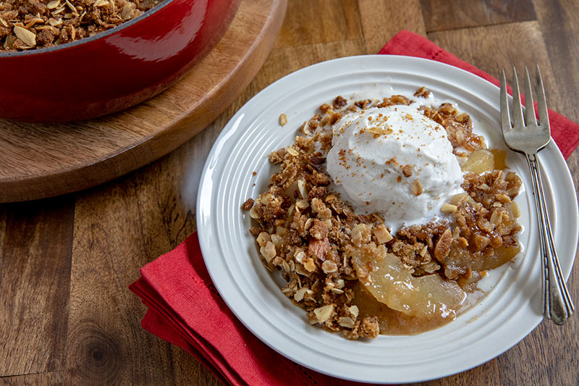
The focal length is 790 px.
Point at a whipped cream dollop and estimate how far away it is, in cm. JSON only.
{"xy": [393, 163], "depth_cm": 47.3}
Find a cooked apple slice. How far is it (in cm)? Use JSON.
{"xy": [407, 287], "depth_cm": 45.6}
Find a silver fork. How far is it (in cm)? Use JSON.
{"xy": [529, 148], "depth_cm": 50.0}
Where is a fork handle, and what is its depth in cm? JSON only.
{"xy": [548, 256], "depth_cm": 46.5}
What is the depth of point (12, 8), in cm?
47.4
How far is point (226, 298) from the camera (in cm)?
46.9
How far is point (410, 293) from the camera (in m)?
0.45
